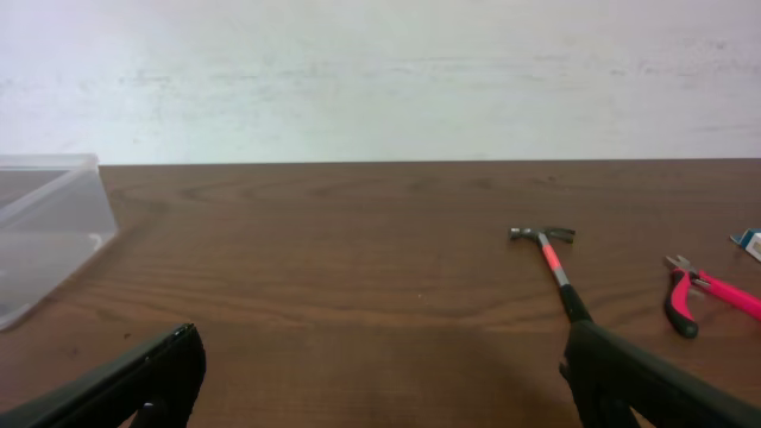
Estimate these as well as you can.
Input: how much further does the gripper need to advance to be level with the pliers @ x=685, y=275
Output: 22.4 centimetres
Input: How far away along the pointing direction is the hammer @ x=540, y=235 from the gripper fingertips?
Output: 29.4 centimetres
Input: Looking at the image, how far left or right of the fingertips is the hammer @ x=540, y=235?
Output: right by 17.3 centimetres
Input: Hey, is the container @ x=56, y=215 within 80 centimetres of your fingertips right now?
Output: yes
